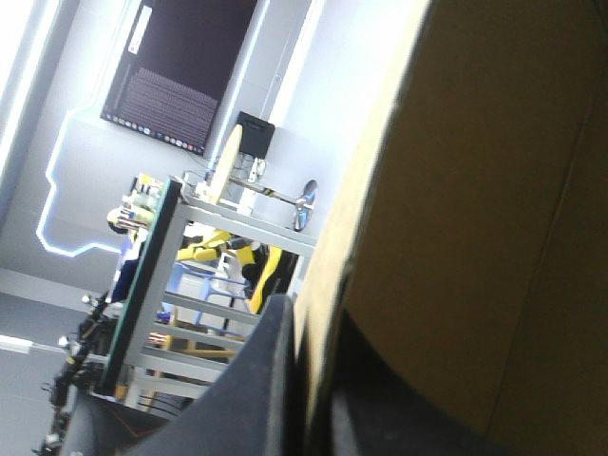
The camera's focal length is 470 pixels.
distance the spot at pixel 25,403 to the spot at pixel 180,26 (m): 5.05
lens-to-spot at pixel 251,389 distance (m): 0.08
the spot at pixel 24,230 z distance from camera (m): 6.44
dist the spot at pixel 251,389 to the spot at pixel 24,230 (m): 7.39
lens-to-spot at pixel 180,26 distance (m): 6.74
